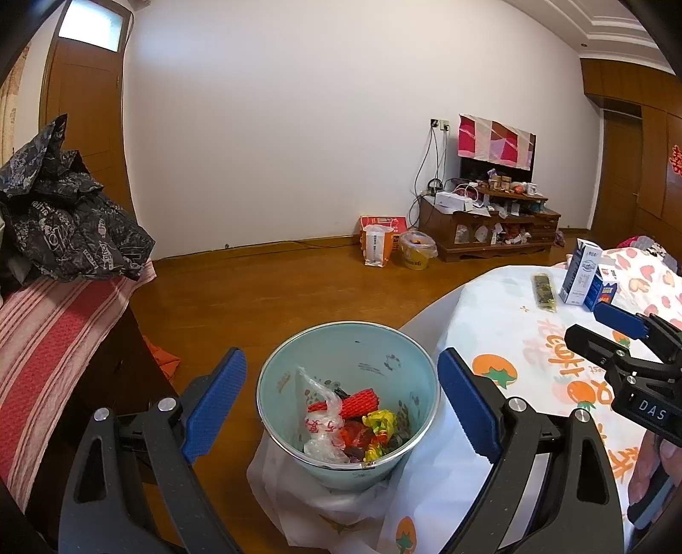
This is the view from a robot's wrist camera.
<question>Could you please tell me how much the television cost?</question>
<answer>Can't tell from the photo.</answer>
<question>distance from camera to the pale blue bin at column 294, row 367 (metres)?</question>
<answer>Around 0.37 metres</answer>
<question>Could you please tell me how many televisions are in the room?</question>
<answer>There is one television.</answer>
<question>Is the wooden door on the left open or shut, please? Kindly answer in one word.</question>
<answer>Shut</answer>
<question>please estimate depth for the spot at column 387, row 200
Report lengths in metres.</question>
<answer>Around 2.03 metres</answer>
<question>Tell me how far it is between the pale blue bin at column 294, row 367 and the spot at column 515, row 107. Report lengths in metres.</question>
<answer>Around 2.85 metres</answer>
